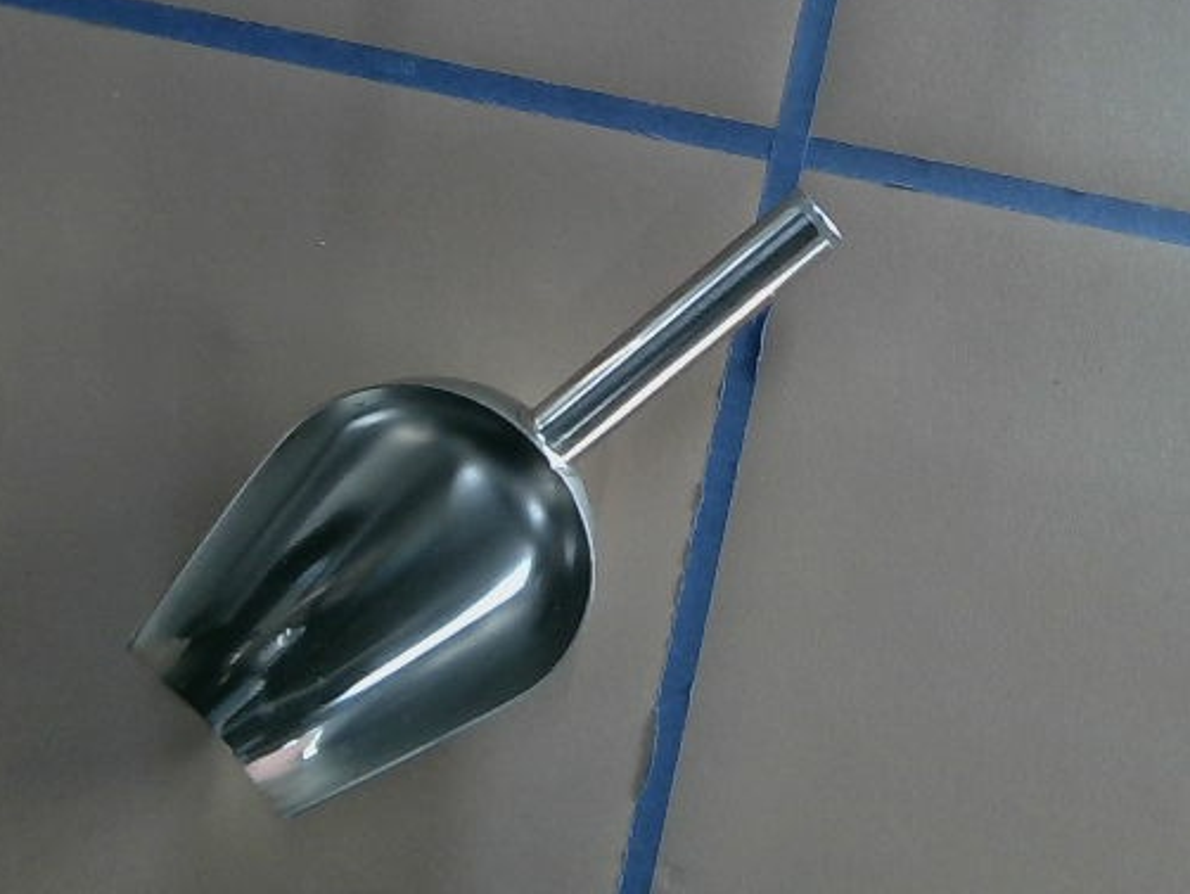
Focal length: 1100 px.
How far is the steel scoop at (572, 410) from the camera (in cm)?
32.0
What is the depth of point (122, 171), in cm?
33.3
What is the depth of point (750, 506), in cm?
33.9
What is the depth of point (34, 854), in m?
0.340
